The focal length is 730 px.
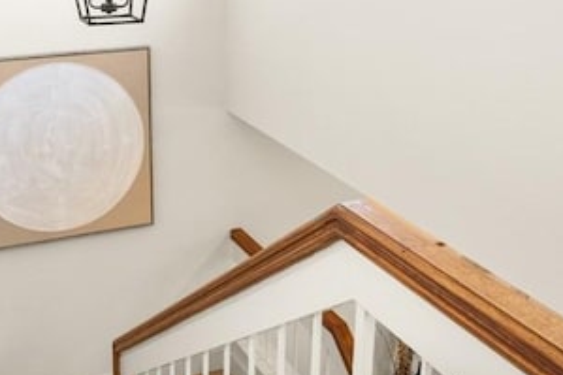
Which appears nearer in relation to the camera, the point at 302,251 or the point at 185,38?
the point at 302,251

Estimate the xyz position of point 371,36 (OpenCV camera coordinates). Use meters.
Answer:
(0.34, -0.58, 2.82)

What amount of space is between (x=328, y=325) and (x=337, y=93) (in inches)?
37.3

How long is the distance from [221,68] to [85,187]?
998 mm

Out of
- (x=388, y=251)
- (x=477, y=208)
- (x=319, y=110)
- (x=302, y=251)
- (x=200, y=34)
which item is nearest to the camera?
(x=388, y=251)

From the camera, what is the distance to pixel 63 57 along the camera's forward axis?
139 inches

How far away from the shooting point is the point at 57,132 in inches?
145

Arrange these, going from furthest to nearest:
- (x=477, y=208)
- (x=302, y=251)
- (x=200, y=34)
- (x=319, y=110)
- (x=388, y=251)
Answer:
(x=200, y=34)
(x=319, y=110)
(x=477, y=208)
(x=302, y=251)
(x=388, y=251)

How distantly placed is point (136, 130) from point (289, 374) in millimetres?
1583

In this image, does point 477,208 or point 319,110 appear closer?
point 477,208

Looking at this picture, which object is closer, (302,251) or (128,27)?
(302,251)

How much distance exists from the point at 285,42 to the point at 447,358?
262 centimetres

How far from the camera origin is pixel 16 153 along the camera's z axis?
3.62 m

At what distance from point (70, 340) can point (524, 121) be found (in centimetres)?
299

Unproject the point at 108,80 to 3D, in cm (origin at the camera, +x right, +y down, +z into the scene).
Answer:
(-90, -56, 369)

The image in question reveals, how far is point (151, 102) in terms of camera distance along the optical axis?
390 cm

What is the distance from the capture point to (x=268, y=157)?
4.38 m

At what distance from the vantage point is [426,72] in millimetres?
2570

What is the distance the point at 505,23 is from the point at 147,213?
8.07 ft

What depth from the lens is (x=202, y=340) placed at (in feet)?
6.26

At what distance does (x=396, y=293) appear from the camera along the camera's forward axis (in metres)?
1.07

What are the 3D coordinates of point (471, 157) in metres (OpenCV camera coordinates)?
(0.61, -0.10, 2.44)

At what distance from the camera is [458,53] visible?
2.42 metres
